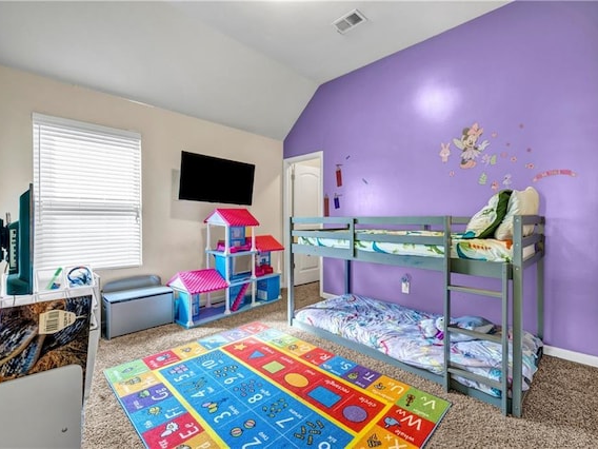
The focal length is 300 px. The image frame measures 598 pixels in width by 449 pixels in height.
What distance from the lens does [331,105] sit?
12.7ft

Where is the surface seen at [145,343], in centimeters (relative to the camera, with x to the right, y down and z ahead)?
(-132, 102, 254)

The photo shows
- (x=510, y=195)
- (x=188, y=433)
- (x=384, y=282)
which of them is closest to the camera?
(x=188, y=433)

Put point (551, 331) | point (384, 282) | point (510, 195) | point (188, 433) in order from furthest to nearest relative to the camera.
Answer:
point (384, 282) → point (551, 331) → point (510, 195) → point (188, 433)

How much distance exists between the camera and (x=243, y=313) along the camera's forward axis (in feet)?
11.0

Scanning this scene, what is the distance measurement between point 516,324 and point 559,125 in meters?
1.66

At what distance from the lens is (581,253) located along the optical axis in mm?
2233

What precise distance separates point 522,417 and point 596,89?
7.58 ft

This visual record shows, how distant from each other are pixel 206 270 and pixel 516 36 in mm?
3698

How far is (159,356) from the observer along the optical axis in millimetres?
2293

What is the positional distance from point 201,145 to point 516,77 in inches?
127

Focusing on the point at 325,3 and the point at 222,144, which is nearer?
the point at 325,3

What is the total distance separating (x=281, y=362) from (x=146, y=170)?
7.92 feet

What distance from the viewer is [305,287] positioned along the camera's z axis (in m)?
4.69

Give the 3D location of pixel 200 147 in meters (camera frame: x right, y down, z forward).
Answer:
(-1.20, -0.95, 3.60)

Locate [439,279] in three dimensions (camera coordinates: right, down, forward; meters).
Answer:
(1.40, 0.55, 2.94)

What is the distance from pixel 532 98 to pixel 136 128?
3.68 meters

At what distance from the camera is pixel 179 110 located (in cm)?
338

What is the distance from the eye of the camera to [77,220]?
109 inches

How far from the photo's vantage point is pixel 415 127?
3.10 metres

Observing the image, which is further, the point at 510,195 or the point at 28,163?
the point at 28,163

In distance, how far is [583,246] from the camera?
7.29ft

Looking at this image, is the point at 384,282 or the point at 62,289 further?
the point at 384,282
